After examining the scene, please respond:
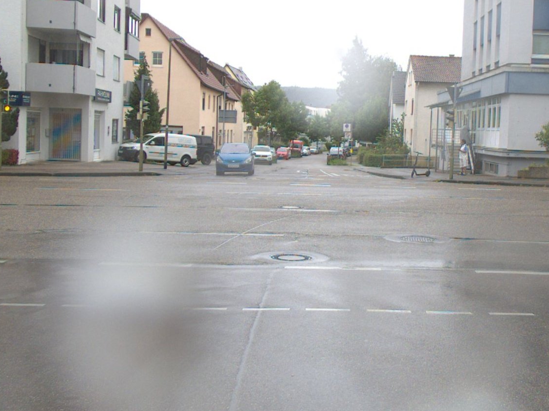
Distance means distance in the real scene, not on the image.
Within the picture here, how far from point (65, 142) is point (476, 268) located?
31.3 m

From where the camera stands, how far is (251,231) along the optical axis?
54.1ft

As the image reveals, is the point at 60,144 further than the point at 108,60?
No

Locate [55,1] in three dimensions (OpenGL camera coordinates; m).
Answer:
(-9.82, 8.76, -35.87)

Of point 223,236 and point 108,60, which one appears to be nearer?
point 223,236

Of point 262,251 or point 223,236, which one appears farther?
point 223,236

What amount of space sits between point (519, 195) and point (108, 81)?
26.3 m

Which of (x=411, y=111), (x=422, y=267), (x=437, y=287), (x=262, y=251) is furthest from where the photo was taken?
(x=411, y=111)

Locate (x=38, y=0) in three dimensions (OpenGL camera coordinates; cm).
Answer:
(-1057, 881, -3590)

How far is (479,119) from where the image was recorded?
45145 millimetres

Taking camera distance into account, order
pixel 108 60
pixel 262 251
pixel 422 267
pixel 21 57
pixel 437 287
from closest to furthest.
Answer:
pixel 437 287
pixel 422 267
pixel 262 251
pixel 21 57
pixel 108 60

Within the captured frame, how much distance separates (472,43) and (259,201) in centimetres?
2914

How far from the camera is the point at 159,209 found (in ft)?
66.7

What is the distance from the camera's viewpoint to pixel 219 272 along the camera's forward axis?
38.8ft

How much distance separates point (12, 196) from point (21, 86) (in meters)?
14.3

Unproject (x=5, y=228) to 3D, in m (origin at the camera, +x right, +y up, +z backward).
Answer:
(-5.48, -0.45, -16.54)

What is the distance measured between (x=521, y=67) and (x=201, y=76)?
3670cm

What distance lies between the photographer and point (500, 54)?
3814 centimetres

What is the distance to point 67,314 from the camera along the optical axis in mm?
8808

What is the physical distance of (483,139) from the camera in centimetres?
4353

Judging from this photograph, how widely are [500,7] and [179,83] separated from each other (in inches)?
1308

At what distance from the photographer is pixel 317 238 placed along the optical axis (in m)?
15.5

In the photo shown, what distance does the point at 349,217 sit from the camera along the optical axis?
62.1 ft
